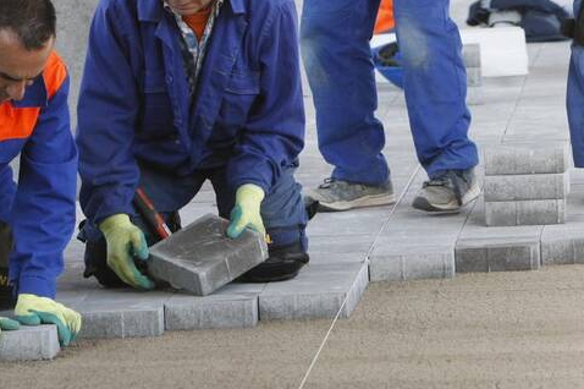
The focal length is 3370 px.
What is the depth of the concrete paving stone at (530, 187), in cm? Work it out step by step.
Opposite edges: (483, 188), (568, 185)
Actual size ≈ 27.6 cm
Size in pixels = sqrt((568 - 483)^2 + (188 - 185)^2) = 85 px
Depth = focal length * actual size / size in pixels = 3370 * 27.6 / 85 = 1094.3 cm
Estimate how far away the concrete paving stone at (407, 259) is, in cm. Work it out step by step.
Opposite edges: (369, 263), (454, 258)
Actual size ≈ 26.3 cm
Size in pixels = sqrt((454 - 369)^2 + (263 - 258)^2) = 85 px
Depth = focal length * actual size / size in pixels = 3370 * 26.3 / 85 = 1042.7 cm
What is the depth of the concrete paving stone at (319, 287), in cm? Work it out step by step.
Opposite edges: (257, 296), (366, 288)
Actual size ≈ 31.6 cm
Size in pixels = sqrt((366 - 257)^2 + (296 - 288)^2) = 109 px
Depth = focal length * actual size / size in pixels = 3370 * 31.6 / 109 = 977.0 cm
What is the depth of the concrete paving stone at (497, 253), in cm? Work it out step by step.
Opposite edges: (454, 256), (540, 253)
Actual size ≈ 26.9 cm
Size in pixels = sqrt((540 - 454)^2 + (256 - 253)^2) = 86 px
Depth = focal length * actual size / size in pixels = 3370 * 26.9 / 86 = 1054.1 cm
